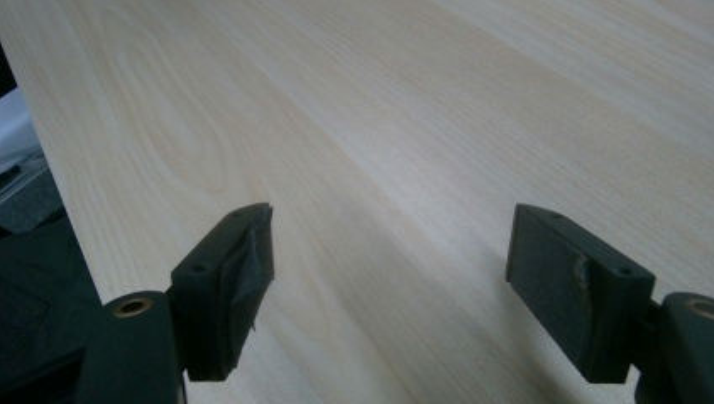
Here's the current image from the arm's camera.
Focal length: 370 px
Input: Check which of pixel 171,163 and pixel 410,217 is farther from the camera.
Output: pixel 171,163
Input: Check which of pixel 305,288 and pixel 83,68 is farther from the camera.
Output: pixel 83,68
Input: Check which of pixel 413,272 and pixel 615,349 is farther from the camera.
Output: pixel 413,272
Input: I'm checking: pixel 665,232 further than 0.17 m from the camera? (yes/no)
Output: no
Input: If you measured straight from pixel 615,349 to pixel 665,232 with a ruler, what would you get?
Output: approximately 0.069 m
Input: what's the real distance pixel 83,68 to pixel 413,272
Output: approximately 0.220 m
